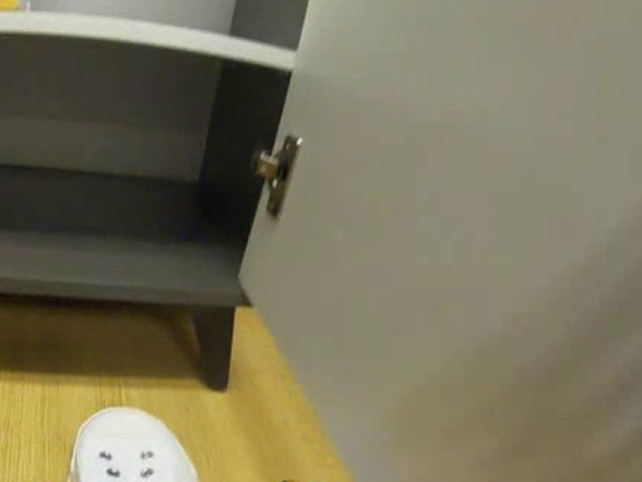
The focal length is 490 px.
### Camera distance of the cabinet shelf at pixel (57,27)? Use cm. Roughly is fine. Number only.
23

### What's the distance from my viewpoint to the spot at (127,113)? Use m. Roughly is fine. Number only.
0.53

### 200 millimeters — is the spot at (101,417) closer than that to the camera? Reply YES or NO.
NO

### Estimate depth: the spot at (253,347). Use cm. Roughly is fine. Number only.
49

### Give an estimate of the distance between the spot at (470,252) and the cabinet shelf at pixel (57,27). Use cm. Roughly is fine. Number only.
26

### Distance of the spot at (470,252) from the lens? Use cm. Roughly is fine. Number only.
19

